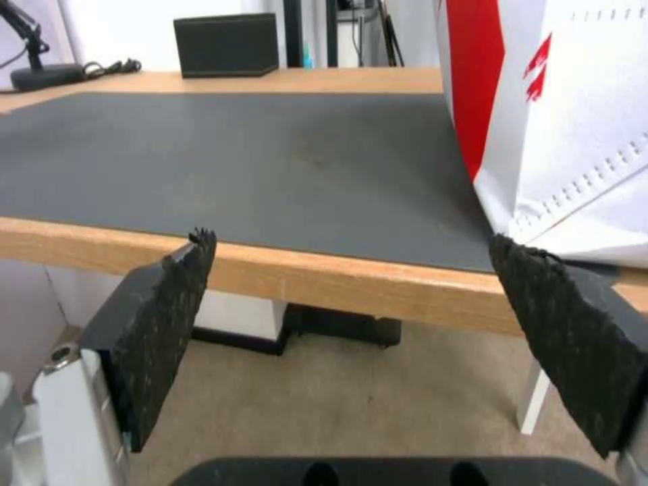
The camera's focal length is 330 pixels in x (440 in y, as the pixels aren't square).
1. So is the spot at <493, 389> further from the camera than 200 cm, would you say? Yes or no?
No.
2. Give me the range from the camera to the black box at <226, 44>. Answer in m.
0.726 m.
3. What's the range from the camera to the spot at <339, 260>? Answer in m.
0.214 m.
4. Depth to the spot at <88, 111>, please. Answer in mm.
557 mm.
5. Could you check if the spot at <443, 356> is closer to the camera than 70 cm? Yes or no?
No.
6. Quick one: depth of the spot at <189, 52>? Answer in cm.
74.8 cm.
